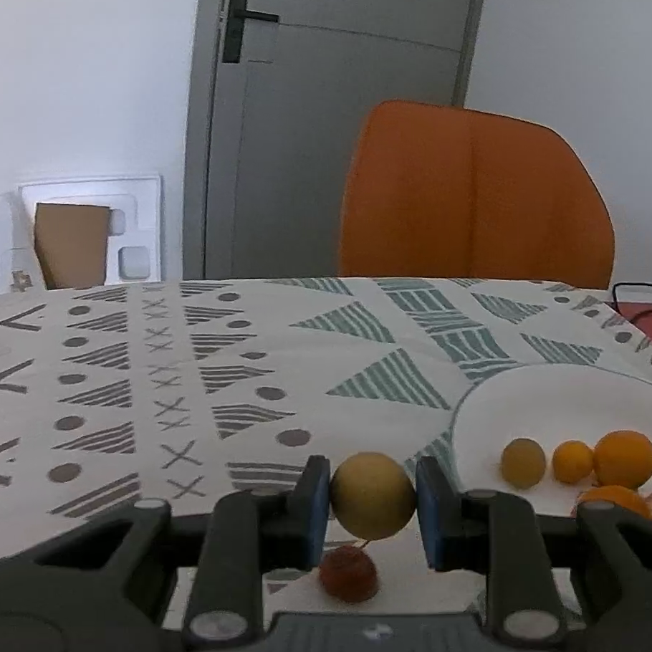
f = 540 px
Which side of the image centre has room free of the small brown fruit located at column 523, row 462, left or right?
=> left
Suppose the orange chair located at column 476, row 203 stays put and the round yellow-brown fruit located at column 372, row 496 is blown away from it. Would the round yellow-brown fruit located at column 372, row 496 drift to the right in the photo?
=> no
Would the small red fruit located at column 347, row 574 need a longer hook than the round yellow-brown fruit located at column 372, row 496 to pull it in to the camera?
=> yes
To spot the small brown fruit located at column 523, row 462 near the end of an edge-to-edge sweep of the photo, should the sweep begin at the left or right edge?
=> left
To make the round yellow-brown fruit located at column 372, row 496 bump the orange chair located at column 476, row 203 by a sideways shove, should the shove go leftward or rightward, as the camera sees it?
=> rightward
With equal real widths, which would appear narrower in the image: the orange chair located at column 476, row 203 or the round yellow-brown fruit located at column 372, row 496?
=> the orange chair
